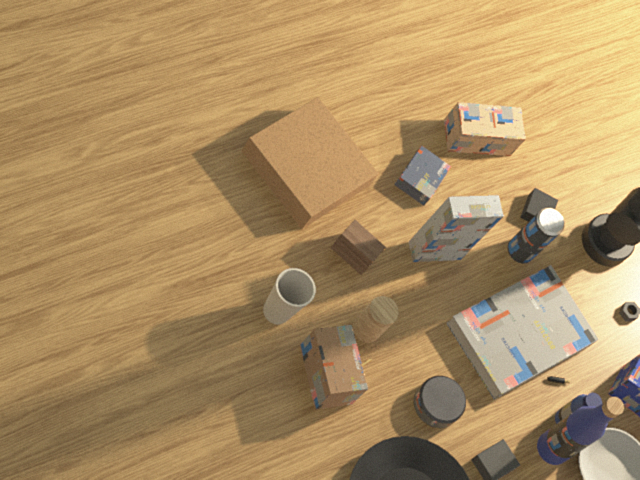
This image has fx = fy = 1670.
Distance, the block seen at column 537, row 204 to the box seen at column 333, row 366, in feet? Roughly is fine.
2 feet
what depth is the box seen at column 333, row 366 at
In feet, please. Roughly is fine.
9 feet
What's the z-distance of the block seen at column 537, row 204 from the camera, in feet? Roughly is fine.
10 feet
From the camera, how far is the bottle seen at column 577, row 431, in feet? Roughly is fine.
9 feet
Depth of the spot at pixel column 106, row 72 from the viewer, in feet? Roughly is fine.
9 feet
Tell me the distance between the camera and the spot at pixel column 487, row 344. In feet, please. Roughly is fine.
9 feet
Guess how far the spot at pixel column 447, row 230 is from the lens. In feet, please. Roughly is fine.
9 feet
